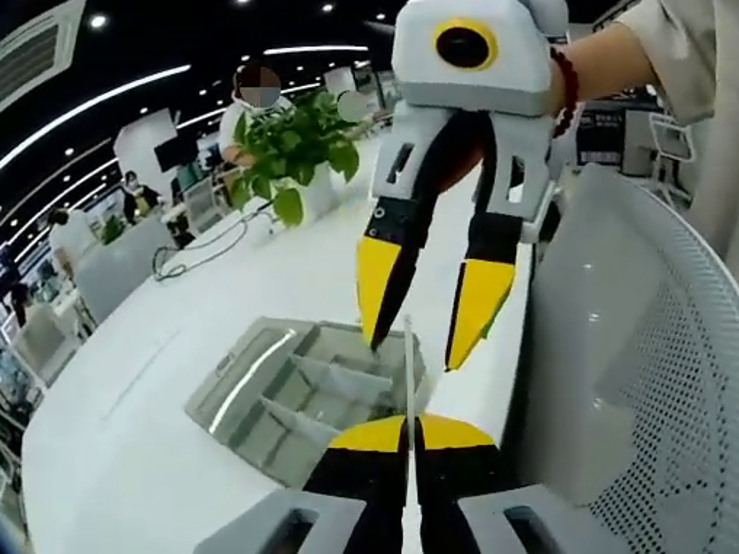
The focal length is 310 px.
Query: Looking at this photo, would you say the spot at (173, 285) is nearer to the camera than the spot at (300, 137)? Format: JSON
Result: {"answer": false}
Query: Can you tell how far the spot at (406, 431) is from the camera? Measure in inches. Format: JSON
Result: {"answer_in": 3.9}
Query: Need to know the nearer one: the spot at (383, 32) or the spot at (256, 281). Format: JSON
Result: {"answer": "spot at (256, 281)"}
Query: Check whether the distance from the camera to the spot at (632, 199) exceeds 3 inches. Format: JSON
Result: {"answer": true}
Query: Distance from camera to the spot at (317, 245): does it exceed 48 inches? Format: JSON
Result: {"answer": false}
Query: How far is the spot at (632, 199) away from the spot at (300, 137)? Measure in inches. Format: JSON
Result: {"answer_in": 24.6}
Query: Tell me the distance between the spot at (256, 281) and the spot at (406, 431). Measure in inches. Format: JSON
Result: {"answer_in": 20.3}
